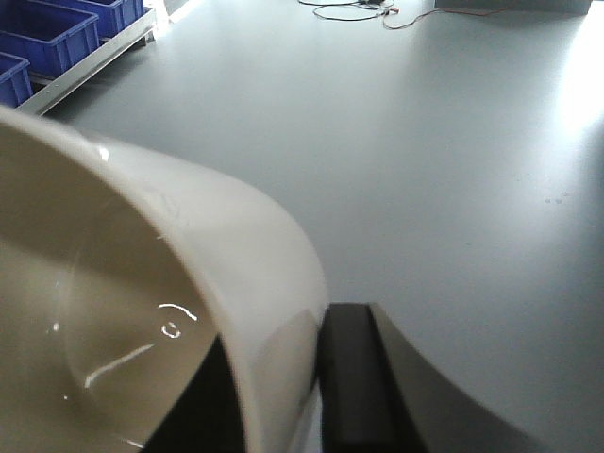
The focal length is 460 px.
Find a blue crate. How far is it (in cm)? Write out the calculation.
Position in the image: (15, 87)
Endpoints: (16, 57), (16, 106)
Apparent span = 106 - 57 = 49 px
Physical span ≈ 18.8 cm
Depth = focal length × physical span / apparent span = 460 × 18.8 / 49 = 176.5 cm
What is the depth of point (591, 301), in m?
1.27
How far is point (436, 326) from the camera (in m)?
1.25
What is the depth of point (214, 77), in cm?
242.9
